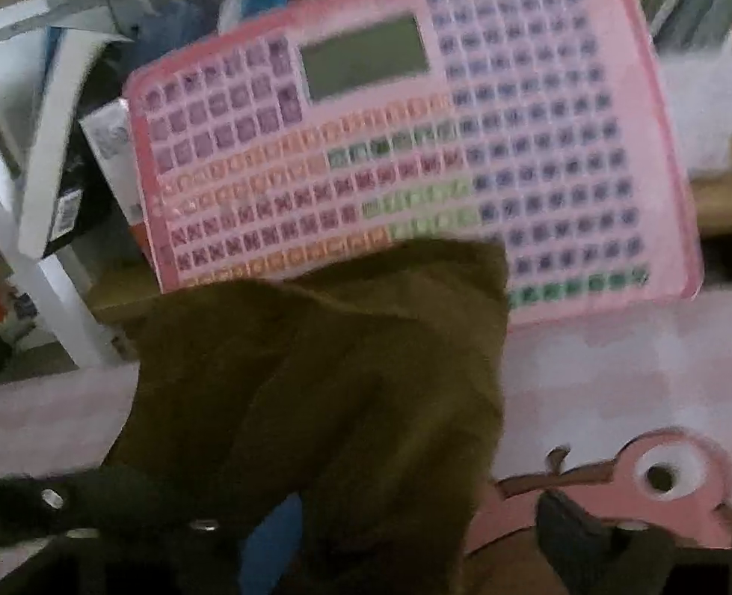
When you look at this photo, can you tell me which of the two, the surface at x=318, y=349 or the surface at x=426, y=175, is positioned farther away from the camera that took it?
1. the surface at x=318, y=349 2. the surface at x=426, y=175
2.
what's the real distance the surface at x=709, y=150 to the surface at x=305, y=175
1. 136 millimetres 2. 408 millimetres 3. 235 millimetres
3.
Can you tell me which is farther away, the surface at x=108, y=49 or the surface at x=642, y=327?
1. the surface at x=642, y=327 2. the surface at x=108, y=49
2.
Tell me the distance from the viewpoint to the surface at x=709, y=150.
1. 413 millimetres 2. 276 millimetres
2.
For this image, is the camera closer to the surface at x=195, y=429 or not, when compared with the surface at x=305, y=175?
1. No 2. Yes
2.
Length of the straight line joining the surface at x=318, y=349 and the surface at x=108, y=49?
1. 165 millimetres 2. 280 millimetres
2.
